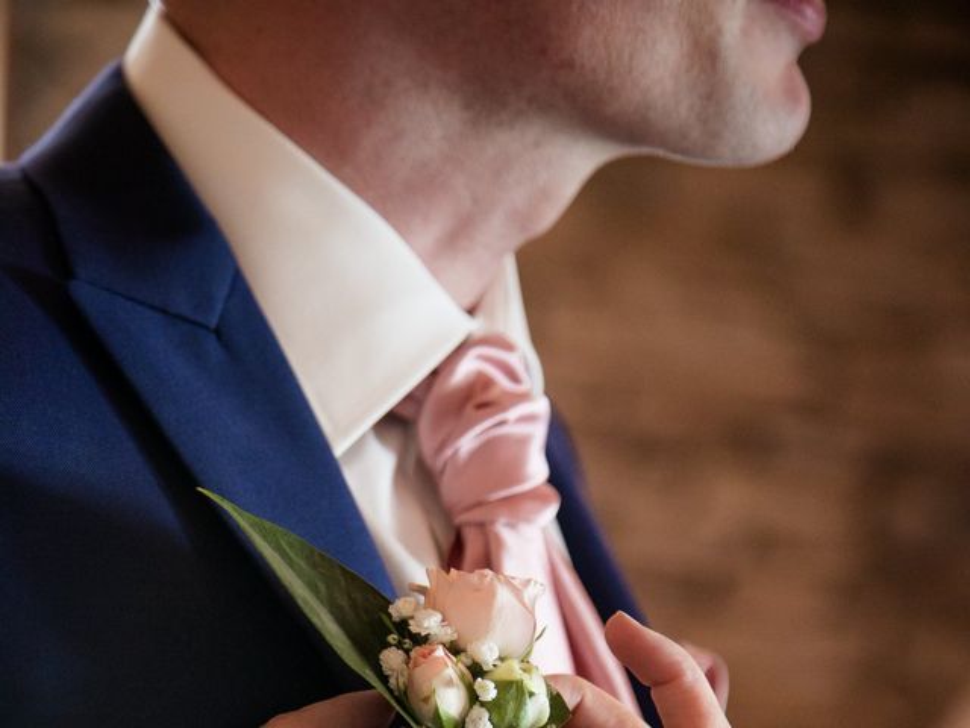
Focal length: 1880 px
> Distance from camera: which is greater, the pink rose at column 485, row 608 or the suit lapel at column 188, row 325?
Ranking the pink rose at column 485, row 608 and the suit lapel at column 188, row 325 by depth, the farther comes out as the suit lapel.
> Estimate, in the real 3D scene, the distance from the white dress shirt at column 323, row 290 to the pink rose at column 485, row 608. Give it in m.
The real-world distance between the white dress shirt at column 323, row 290 and the pink rose at column 485, row 608 is approximately 0.208 m.
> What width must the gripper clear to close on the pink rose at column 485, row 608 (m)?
The pink rose at column 485, row 608 is approximately 0.034 m in width.
